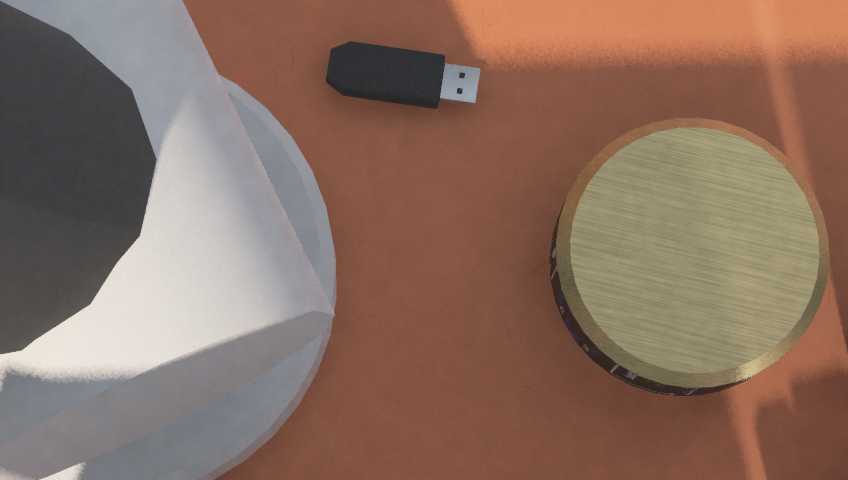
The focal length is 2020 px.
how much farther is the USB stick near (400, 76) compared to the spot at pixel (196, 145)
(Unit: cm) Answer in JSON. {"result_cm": 17}
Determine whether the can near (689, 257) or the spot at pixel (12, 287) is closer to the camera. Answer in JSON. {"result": "spot at pixel (12, 287)"}
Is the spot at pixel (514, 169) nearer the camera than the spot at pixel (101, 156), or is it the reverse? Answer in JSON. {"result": "spot at pixel (101, 156)"}
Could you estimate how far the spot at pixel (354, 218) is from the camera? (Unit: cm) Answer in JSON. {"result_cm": 66}
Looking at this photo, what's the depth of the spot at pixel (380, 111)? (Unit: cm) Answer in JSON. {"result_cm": 66}
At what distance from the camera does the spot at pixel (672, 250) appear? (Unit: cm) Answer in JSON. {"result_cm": 62}
